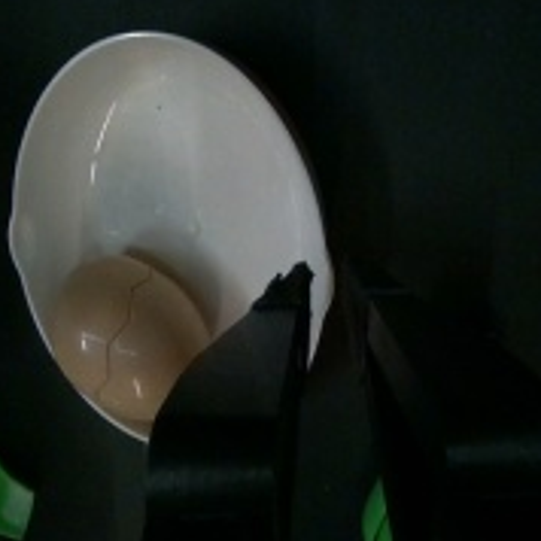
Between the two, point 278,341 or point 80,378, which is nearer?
point 278,341

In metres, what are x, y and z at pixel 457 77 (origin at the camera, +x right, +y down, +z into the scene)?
(0.064, -0.049, 0.156)

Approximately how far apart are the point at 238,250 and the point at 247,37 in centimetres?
6.1

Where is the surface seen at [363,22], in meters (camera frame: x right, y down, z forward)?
(0.032, -0.065, 0.161)

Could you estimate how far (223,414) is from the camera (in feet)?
0.251

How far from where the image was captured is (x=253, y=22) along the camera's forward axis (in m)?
0.172

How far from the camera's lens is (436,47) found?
0.156m

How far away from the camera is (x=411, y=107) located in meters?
0.163

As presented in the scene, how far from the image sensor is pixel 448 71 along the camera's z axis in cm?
15.7

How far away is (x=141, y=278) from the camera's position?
0.615 ft

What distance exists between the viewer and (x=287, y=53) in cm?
17.1

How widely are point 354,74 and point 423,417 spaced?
113mm

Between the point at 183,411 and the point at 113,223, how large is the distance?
0.455 feet

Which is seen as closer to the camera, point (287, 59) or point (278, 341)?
point (278, 341)

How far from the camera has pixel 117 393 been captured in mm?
183

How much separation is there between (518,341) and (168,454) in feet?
0.469

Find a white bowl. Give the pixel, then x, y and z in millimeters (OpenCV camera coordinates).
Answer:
[138, 205], at (-54, -20, 198)
